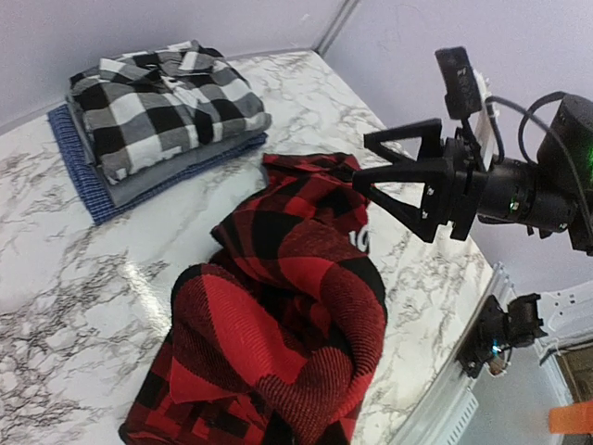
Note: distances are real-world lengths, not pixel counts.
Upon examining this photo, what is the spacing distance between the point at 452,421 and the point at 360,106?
67.6 centimetres

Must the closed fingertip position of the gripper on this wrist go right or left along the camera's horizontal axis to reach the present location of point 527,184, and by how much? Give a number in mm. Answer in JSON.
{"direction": "right", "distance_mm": 189}

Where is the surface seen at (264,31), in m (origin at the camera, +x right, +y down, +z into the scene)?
(-0.082, -0.425, 0.582)

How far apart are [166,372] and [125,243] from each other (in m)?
0.164

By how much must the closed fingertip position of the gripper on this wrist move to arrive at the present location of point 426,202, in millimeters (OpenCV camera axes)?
(94, -73, 133)

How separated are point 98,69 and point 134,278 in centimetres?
29.0

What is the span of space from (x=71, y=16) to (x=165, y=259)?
0.371 meters

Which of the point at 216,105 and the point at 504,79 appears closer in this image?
the point at 216,105

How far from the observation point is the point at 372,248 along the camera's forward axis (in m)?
0.505

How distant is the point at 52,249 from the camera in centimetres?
29.9

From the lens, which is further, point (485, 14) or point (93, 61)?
point (485, 14)

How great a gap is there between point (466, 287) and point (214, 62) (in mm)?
616

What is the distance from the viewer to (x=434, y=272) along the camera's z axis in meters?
0.545

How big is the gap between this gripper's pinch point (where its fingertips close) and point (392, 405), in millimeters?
390

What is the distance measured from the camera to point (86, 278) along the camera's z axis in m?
0.308

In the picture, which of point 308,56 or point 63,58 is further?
point 308,56

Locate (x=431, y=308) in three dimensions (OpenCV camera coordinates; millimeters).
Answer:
(226, 139, 506)

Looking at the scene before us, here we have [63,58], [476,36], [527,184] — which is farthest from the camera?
[476,36]

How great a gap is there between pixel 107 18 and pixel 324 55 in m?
0.584

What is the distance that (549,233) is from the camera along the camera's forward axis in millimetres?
230

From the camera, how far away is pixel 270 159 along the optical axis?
1.501ft

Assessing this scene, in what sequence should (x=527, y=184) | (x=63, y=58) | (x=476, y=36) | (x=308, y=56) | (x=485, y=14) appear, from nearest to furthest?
(x=527, y=184) → (x=63, y=58) → (x=485, y=14) → (x=476, y=36) → (x=308, y=56)

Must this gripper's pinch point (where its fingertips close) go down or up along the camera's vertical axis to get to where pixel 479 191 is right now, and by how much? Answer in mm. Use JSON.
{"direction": "up", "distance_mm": 81}

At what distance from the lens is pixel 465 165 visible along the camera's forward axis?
0.209 m

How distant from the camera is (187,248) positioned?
14.94 inches

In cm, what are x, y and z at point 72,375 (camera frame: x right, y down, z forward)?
(-25.4, 16.2, 25.6)

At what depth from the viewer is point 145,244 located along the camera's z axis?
1.175ft
